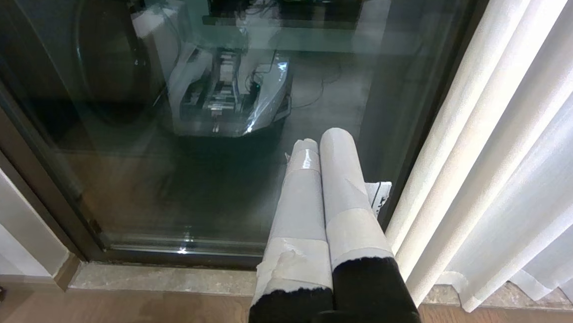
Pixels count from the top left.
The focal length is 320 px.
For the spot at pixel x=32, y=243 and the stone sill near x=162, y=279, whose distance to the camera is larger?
the stone sill near x=162, y=279

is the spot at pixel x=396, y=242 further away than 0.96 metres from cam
no

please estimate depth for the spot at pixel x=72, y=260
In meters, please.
1.00 metres

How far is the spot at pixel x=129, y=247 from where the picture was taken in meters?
1.02 metres

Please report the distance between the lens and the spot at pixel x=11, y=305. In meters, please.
0.95 metres

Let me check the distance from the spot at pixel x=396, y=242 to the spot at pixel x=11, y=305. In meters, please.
1.11 metres

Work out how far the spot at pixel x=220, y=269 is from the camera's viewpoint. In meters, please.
1.04 metres

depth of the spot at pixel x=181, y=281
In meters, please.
1.01 metres

